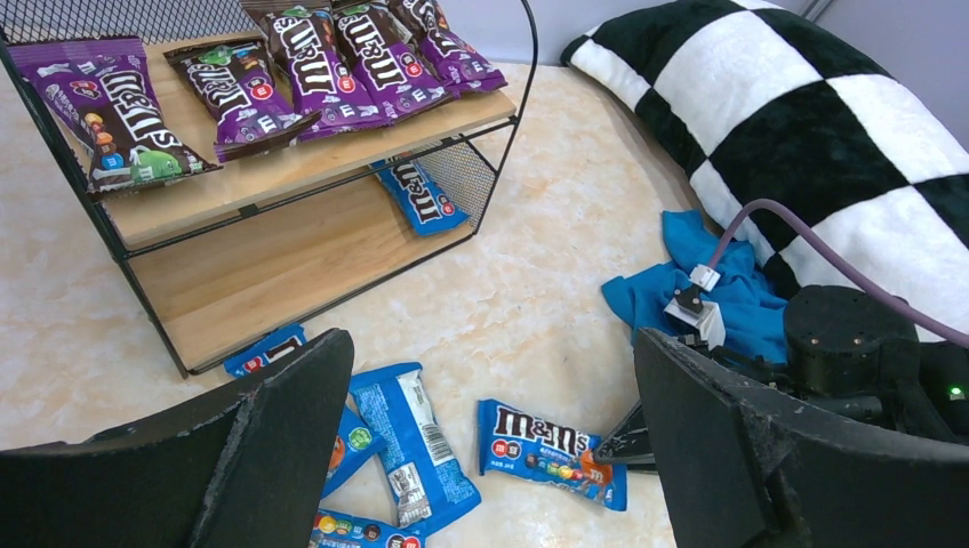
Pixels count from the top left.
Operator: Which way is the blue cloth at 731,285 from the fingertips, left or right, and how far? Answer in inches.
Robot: Right: 9.8 in.
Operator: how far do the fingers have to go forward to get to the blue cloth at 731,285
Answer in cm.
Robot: 24.2 cm.
